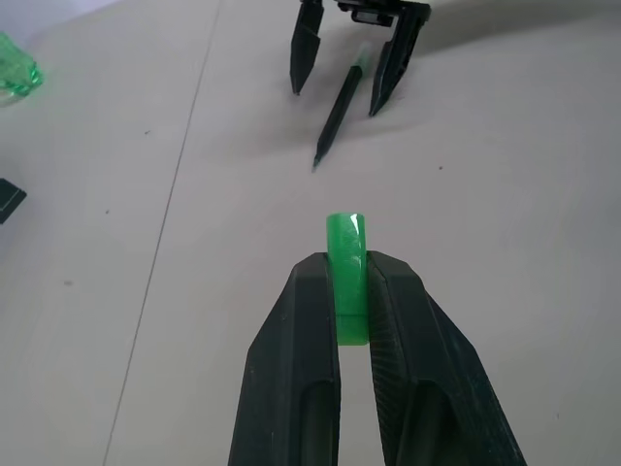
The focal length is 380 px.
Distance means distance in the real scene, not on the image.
The direct distance between the spot at (170, 155) and the spot at (299, 151) works out to one hundred thirty-seven millimetres.
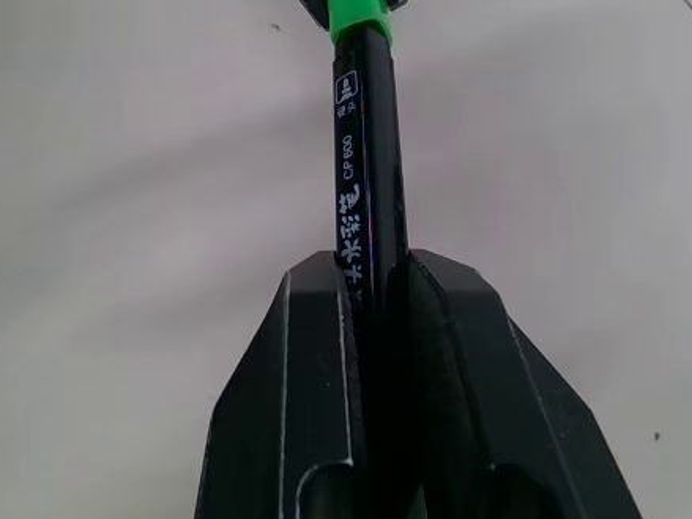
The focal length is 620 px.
The direct distance between the spot at (372, 235) and the spot at (155, 164) works out to one hundred twenty-nine millimetres.
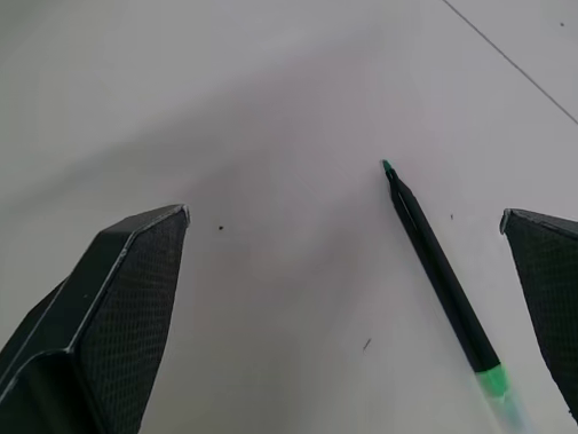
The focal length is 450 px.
The direct distance between the spot at (179, 250) and the spot at (168, 315) works out to fourteen millimetres.
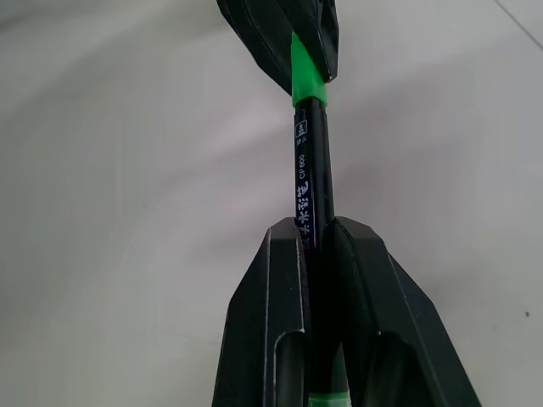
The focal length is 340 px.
The direct distance between the spot at (306, 67) and the spot at (393, 282) works out to seventy-seven millimetres.
